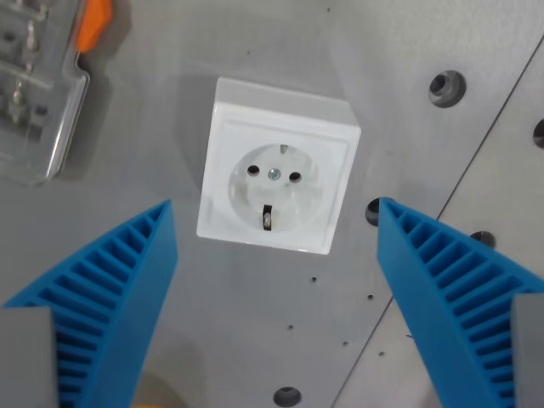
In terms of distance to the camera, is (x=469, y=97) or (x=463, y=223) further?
(x=463, y=223)

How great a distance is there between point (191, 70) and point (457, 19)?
0.125 m

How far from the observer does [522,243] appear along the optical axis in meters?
0.293

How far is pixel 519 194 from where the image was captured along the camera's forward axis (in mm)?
279

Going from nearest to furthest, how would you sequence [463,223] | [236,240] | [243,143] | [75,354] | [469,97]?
1. [75,354]
2. [243,143]
3. [236,240]
4. [469,97]
5. [463,223]

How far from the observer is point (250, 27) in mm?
235

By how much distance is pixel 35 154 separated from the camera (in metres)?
0.233

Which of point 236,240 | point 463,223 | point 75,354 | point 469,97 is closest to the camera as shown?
point 75,354

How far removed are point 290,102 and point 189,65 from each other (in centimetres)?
5.2

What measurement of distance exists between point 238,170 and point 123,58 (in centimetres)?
7.8

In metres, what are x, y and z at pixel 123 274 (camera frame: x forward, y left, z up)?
(0.122, 0.036, -0.015)

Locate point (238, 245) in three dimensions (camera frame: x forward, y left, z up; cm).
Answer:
(28.2, 2.0, -2.0)

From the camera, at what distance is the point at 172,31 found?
0.233 metres

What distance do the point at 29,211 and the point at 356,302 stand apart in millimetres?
186

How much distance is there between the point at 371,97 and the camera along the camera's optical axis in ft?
0.825

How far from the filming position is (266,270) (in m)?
0.290

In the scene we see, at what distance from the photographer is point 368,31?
0.782 feet

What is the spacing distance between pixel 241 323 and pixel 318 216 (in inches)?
4.44

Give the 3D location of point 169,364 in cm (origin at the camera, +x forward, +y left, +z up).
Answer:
(31.4, 6.4, -9.4)

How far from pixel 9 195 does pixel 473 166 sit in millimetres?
238

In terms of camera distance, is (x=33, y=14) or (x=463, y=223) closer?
(x=33, y=14)

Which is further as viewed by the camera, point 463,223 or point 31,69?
point 463,223

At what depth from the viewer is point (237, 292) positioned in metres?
0.295
